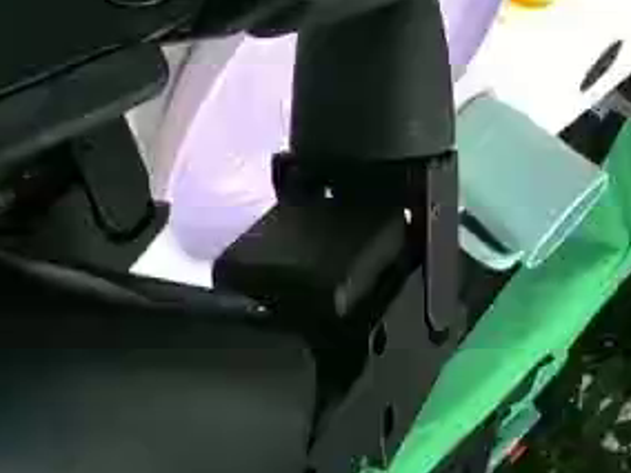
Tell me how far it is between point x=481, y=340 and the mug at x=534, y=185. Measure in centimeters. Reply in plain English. I get 51.4 cm.
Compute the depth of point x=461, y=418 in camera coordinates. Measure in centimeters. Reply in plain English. It's roughly 101.8 cm from the lens.
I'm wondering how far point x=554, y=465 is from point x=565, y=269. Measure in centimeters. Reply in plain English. It comes to 337.5 cm.
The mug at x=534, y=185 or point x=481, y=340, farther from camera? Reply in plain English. That's point x=481, y=340.
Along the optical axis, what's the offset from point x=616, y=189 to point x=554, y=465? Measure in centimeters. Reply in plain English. 305.6 cm more distance.
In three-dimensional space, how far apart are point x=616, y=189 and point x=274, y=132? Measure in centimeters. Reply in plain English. It comes to 88.2 cm.
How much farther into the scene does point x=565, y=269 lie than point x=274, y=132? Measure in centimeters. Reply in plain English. Roughly 72.5 cm.
